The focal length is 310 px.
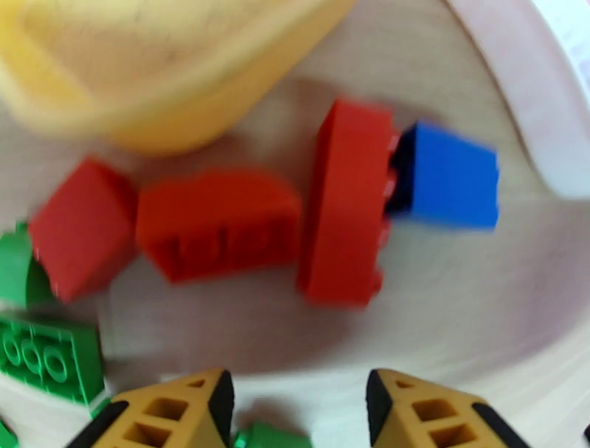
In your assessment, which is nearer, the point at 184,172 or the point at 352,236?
the point at 352,236

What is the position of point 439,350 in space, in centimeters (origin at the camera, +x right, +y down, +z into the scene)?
(6.6, 5.6, 12.5)

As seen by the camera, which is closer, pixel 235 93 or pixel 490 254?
pixel 235 93

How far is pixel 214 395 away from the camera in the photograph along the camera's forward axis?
0.074 metres

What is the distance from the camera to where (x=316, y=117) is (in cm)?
12.1

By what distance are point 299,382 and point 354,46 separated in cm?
15.2

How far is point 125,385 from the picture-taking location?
107mm

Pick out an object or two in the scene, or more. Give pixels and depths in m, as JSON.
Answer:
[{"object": "green lego", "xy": [268, 437], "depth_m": 0.102}, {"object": "blue lego", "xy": [446, 177], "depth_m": 0.094}]

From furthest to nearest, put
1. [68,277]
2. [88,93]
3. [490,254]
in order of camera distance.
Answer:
[490,254]
[88,93]
[68,277]

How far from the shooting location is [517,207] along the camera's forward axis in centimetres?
13.4

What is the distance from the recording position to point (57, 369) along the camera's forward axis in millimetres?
85

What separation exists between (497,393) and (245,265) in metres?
0.160

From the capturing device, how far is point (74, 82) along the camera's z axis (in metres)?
0.102

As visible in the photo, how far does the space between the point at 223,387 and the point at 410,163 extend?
0.092 meters

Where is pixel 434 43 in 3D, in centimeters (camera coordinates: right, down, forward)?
(7.4, -10.2, 13.1)

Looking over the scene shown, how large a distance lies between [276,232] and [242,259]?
0.017m

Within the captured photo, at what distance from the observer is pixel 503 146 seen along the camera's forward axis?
0.134 m

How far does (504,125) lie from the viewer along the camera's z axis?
0.135 meters
